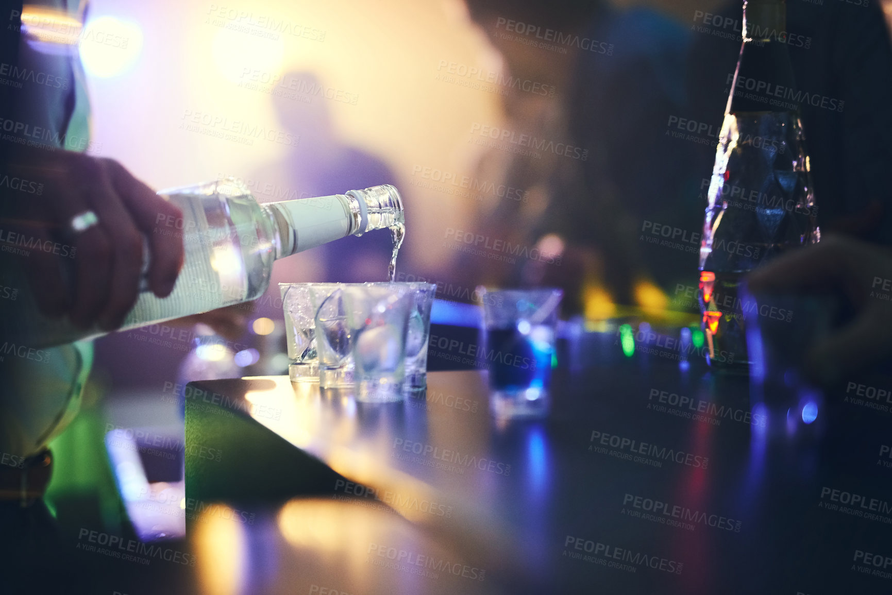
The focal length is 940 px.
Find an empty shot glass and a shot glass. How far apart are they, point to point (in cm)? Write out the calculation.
Empty shot glass: at (519, 350), depth ≈ 53.0 cm
Shot glass: at (785, 360), depth ≈ 39.8 cm
Gap in the image plane ≈ 10.2 cm
Depth gap = 53.0 − 39.8 = 13.2 cm
Distance = √(gap in the image plane² + depth gap²) = √(10.2² + 13.2²) = 16.7 cm
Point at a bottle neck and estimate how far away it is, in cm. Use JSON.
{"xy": [330, 217], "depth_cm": 58.6}
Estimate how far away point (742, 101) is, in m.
0.588
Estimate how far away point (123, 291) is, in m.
0.442
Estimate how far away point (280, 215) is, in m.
0.558
